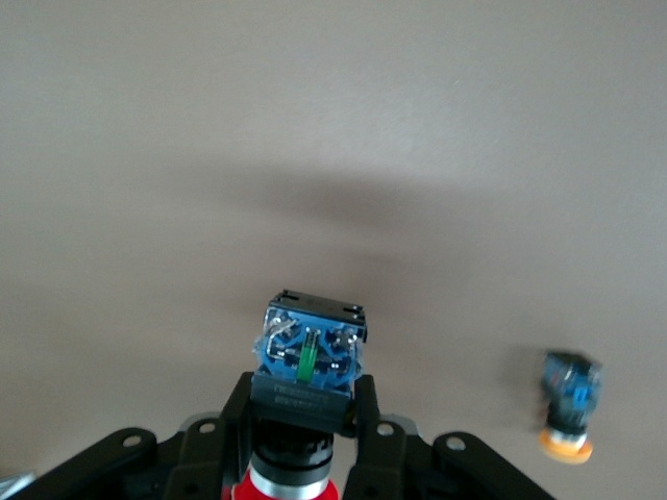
Which has the lower depth value, the spot at pixel (590,436) or the button at (310,355)? Answer in a sentence.
Between the spot at pixel (590,436) and the button at (310,355), the lens is nearest to the button at (310,355).
In this picture, how far from the camera is the spot at pixel (201,334)? Measure in centimeters. Answer in a sentence.
The range from the camera to the spot at pixel (201,334) is 36.1 cm.
Along the viewing direction, how far away is the spot at pixel (198,188)? Measure in centimeters. Answer in a sentence.
Looking through the camera, the spot at pixel (198,188) is about 33.2 cm away.
Estimate, in the real 3D scene, the distance from the button at (310,355) to the spot at pixel (376,66). Measure in centimeters. Answer in a sentence.
From the button at (310,355) to the spot at pixel (376,66) it is 24.5 cm.
Camera-to-spot at pixel (252,197) range? Measure in centimeters. Answer in a sentence.
The range from the camera to the spot at pixel (252,197) is 33.0 cm.
